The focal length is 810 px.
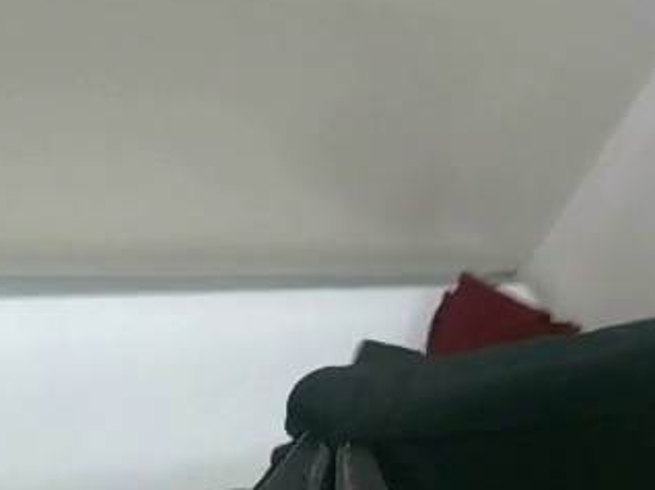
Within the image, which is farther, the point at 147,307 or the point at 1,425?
the point at 147,307

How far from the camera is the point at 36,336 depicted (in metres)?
0.80

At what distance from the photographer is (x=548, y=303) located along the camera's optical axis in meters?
1.19

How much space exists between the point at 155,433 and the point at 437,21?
49.2cm

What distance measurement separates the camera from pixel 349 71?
0.84 metres

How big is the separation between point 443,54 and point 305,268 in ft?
1.04

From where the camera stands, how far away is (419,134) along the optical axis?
943 millimetres

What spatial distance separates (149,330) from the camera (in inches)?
33.79

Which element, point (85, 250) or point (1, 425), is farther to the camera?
point (85, 250)

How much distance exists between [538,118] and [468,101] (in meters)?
0.12

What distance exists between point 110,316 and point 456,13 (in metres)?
0.47

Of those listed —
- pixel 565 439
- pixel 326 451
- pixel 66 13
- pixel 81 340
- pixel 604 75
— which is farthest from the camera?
pixel 604 75

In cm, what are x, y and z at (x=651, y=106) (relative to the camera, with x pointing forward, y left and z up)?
(103.3, -41.3, 17.6)

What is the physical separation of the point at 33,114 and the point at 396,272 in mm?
515

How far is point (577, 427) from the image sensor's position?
163mm

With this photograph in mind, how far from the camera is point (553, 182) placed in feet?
3.60

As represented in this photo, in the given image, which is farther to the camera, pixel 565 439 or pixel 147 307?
pixel 147 307

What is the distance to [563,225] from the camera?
116.4 cm

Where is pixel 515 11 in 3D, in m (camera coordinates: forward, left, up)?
(0.866, -0.197, 0.242)

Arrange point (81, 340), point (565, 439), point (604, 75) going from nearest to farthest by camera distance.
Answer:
1. point (565, 439)
2. point (81, 340)
3. point (604, 75)

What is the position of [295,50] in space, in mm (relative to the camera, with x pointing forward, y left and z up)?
(801, 29, 183)

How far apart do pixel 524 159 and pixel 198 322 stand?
0.46m

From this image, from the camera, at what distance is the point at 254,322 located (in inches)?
36.43
